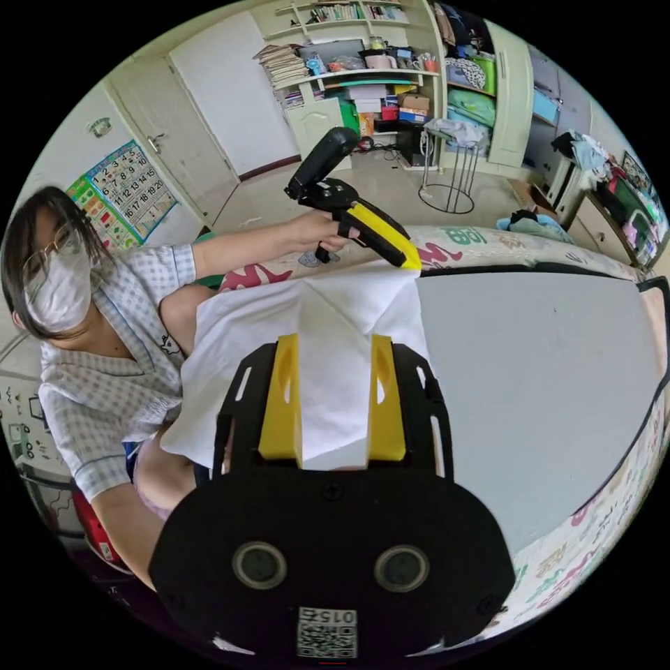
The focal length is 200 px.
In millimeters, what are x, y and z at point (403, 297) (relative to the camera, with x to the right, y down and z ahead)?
(101, -67, 285)

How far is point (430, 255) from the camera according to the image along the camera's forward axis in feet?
1.104

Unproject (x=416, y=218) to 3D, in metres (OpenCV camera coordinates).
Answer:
(0.521, -0.810, 1.087)

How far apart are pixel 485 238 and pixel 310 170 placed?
0.405 m

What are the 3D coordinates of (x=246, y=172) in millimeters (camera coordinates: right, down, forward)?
(-1175, -2189, 1838)

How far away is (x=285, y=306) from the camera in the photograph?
320 mm

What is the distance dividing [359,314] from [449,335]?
13.6 cm

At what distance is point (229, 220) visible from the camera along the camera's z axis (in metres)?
1.581

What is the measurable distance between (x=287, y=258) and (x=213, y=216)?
2139mm

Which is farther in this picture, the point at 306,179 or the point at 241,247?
the point at 241,247

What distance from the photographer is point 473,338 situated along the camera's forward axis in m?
0.249

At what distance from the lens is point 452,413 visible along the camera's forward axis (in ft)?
0.732

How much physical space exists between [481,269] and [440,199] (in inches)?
52.44

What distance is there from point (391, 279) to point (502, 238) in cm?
36.3

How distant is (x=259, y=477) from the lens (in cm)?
4.7

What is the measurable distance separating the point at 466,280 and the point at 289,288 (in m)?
0.305

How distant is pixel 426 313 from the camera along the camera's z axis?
0.276 metres

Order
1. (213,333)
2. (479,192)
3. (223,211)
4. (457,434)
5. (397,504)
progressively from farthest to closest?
1. (223,211)
2. (479,192)
3. (213,333)
4. (457,434)
5. (397,504)

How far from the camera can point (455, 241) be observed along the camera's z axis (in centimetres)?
34.5

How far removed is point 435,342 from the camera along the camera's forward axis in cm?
25.9

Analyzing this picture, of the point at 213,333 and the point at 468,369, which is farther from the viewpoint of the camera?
the point at 213,333

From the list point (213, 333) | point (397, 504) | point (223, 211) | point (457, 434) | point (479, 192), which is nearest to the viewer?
point (397, 504)

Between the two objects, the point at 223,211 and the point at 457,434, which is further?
the point at 223,211
